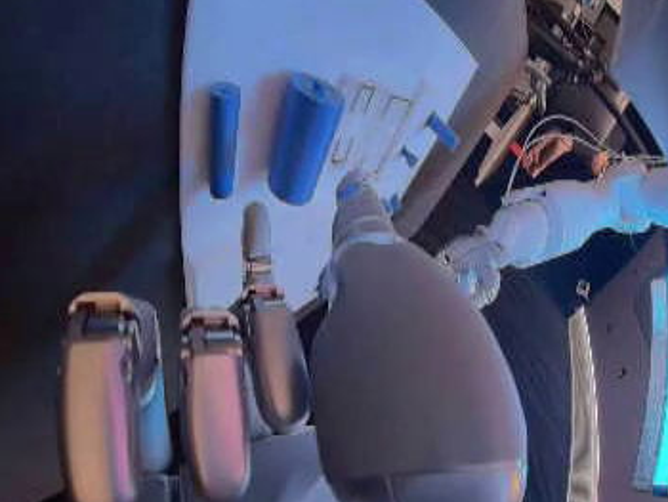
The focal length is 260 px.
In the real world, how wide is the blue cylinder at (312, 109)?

1.2 inches

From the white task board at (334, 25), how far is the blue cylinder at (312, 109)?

1.9 inches

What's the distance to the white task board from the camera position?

4.8 inches

